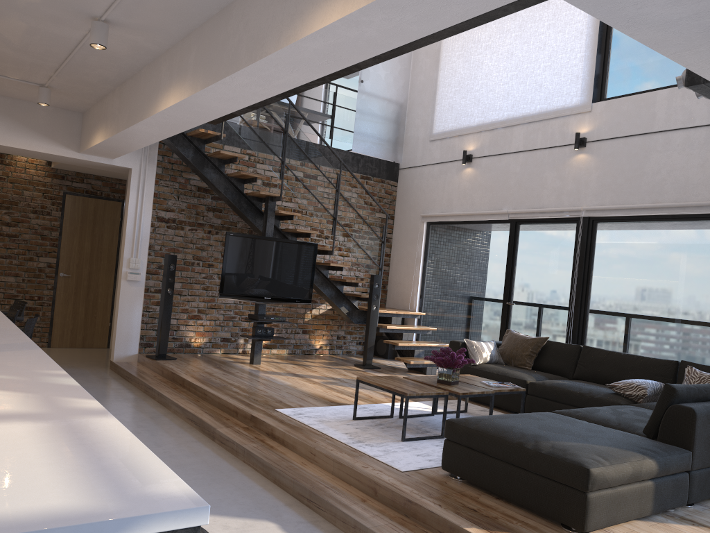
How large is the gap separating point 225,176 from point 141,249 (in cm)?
131

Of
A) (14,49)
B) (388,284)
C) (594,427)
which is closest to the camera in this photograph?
(594,427)

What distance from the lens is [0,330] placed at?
3.12m

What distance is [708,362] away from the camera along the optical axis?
222 inches

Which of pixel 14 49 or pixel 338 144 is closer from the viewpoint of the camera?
pixel 14 49

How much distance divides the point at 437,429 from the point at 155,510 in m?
4.01

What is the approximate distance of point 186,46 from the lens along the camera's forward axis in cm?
415

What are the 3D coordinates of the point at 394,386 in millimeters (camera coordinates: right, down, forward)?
(299, 832, 4615)

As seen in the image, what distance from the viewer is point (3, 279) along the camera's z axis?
7991 mm

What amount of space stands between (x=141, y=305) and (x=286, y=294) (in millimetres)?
1718

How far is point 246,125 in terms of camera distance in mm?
6901

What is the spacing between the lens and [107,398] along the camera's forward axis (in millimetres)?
5732

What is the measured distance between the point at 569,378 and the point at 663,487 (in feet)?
9.27

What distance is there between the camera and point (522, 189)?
7462mm

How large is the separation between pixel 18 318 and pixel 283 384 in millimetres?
2698

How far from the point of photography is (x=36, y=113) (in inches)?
258

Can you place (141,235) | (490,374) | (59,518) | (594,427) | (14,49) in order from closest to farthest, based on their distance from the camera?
(59,518) → (594,427) → (14,49) → (490,374) → (141,235)

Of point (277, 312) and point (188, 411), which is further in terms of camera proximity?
point (277, 312)

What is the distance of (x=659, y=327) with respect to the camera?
6.05 metres

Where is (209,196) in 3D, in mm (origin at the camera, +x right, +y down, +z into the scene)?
(-1828, -991, 7701)

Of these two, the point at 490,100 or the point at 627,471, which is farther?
the point at 490,100

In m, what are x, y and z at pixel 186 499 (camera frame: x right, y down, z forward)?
(-0.31, 0.41, 1.13)

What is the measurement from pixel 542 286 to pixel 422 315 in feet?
6.84
